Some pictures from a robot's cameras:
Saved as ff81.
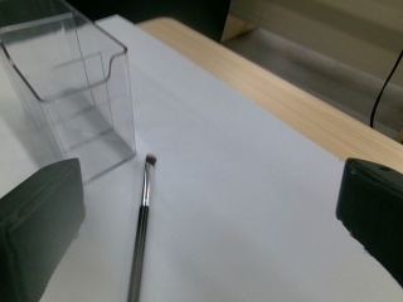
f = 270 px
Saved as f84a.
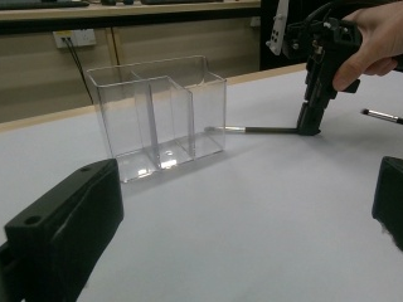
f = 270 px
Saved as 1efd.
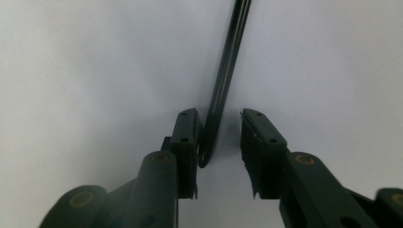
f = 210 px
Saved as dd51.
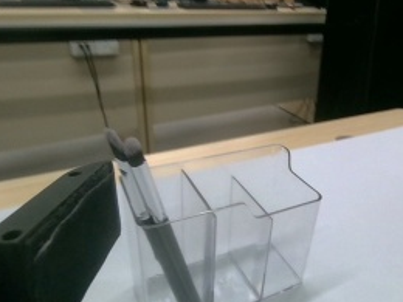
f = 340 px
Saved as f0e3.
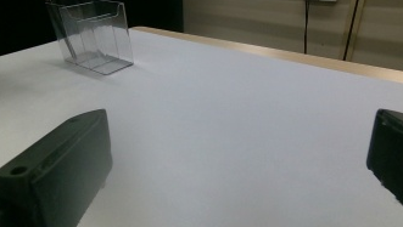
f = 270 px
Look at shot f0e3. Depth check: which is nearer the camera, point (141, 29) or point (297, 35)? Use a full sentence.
Of the two, point (141, 29) and point (297, 35), the one nearest the camera is point (141, 29).
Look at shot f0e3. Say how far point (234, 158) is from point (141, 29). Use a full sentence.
The direct distance between point (234, 158) and point (141, 29) works out to 57.9 centimeters.
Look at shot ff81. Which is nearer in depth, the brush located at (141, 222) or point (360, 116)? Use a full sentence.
In the depth comparison of the brush located at (141, 222) and point (360, 116), the closer one is the brush located at (141, 222).
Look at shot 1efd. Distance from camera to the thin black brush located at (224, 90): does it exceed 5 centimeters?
Yes.
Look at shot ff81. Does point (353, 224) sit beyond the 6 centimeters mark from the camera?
Yes.
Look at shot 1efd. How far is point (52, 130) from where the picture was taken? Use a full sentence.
In camera coordinates, point (52, 130) has a depth of 10.9 centimeters.
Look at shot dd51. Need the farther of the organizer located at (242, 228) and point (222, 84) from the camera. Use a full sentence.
Of the two, the organizer located at (242, 228) and point (222, 84), the farther is point (222, 84).
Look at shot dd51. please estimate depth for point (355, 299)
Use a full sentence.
The camera is separated from point (355, 299) by 25.3 centimeters.
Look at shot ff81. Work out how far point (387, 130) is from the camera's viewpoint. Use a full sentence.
Point (387, 130) lies at roughly 129.7 centimeters from the camera.
